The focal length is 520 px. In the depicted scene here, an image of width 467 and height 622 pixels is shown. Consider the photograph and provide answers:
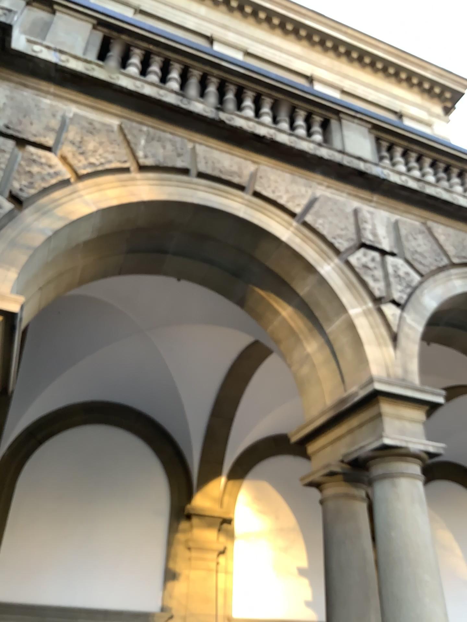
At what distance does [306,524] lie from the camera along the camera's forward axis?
4129 mm

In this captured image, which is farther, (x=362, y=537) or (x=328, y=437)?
(x=328, y=437)

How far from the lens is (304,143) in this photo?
15.6 ft

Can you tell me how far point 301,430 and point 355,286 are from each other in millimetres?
1343

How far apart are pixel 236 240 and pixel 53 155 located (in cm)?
159

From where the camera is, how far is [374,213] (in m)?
4.82

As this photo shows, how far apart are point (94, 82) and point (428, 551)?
412 centimetres

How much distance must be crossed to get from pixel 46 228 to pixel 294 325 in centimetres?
232

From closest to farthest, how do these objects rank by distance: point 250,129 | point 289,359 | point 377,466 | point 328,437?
point 377,466 → point 328,437 → point 250,129 → point 289,359

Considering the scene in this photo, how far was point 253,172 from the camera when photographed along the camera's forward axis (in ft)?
14.7

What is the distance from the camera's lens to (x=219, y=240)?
453 centimetres

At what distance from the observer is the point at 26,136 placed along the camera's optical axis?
12.3 feet

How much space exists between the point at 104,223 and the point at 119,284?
1.05 metres

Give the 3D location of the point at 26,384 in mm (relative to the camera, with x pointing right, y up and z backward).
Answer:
(-1645, -634, -4188)

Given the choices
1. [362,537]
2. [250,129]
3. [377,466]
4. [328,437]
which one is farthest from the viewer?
[250,129]

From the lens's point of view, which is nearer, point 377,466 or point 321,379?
point 377,466

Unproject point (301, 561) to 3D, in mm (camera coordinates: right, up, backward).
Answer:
(527, -1960, -3998)

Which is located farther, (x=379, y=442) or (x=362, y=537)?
(x=362, y=537)

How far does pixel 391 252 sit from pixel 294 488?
87.5 inches

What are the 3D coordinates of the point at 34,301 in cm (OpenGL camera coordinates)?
(-135, 2, -356)

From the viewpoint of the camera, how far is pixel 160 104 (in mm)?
4363

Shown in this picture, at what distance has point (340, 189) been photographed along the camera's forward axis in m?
4.89

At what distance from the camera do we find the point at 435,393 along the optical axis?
12.6 ft
